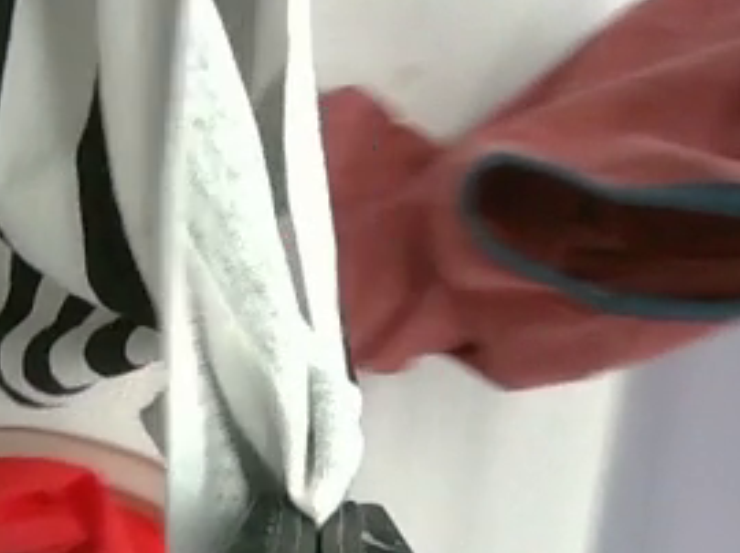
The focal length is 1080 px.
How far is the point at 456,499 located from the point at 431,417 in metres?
0.07

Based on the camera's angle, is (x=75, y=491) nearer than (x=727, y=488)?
Yes

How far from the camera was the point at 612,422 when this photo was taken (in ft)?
2.77

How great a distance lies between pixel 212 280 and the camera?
14.8 centimetres

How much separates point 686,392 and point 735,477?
0.245ft

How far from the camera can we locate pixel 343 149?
2.051 feet

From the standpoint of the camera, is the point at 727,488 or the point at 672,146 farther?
the point at 727,488

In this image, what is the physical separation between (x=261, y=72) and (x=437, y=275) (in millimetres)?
447

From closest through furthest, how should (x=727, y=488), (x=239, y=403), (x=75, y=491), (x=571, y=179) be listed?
(x=239, y=403) < (x=75, y=491) < (x=571, y=179) < (x=727, y=488)

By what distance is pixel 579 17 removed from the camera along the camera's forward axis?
79.3 cm

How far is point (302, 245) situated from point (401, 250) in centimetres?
45.3

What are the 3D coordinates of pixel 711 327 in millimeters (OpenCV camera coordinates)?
(151, 23, 486)

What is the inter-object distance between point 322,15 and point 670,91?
0.680 feet

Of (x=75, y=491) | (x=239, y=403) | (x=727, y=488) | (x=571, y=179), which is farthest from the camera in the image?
(x=727, y=488)

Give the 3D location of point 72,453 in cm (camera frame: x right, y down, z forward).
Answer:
(-13.1, 7.8, 46.6)

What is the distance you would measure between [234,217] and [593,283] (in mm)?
375

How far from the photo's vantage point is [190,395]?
151mm

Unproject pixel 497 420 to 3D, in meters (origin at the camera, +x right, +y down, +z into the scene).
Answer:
(0.090, 0.103, 0.765)

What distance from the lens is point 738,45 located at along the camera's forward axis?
0.57 meters

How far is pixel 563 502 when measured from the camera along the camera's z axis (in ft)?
2.68

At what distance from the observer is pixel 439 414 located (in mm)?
730

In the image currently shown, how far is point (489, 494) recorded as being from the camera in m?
0.77
